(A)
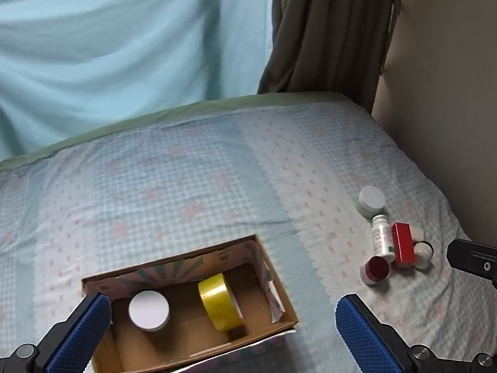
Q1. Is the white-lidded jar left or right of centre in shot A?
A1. left

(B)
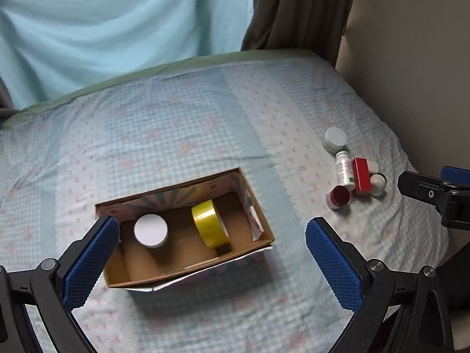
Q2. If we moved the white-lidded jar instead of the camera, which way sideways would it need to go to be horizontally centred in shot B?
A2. right

